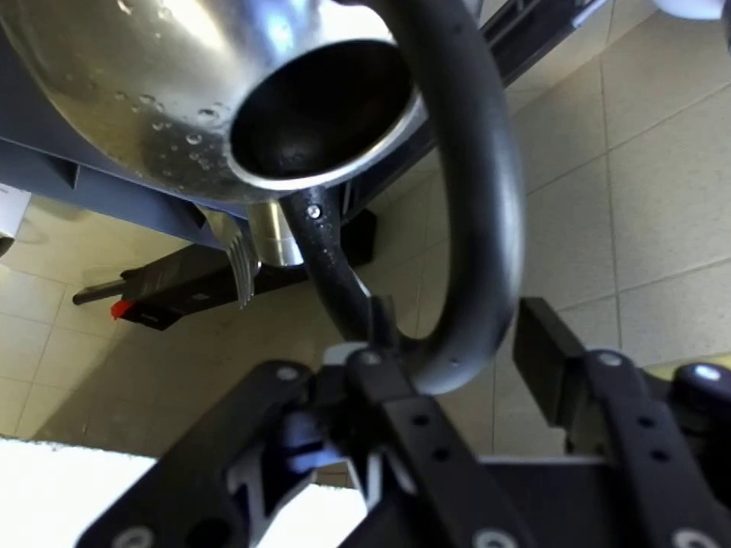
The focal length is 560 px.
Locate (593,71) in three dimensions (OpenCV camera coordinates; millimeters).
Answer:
(177, -158, 440)

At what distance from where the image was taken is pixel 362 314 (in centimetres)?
17.9

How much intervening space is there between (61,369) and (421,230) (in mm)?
783

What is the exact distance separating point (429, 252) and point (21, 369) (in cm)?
81.8

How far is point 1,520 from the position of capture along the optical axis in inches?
7.04

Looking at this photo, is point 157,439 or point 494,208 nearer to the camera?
point 494,208

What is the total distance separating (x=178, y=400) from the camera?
1114mm

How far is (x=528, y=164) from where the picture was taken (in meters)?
0.476

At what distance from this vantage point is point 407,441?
91 mm

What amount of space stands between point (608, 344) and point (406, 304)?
0.839 ft

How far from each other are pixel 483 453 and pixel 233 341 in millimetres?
816

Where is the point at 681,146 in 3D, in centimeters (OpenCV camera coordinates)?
(19.5, -7.9, 35.0)

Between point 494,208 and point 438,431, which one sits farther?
point 494,208

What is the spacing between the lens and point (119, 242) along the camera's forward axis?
869 mm

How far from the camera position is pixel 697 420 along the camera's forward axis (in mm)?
116

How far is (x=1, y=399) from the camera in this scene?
0.958 m

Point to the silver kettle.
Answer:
[166,99]

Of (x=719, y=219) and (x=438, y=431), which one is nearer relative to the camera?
(x=438, y=431)
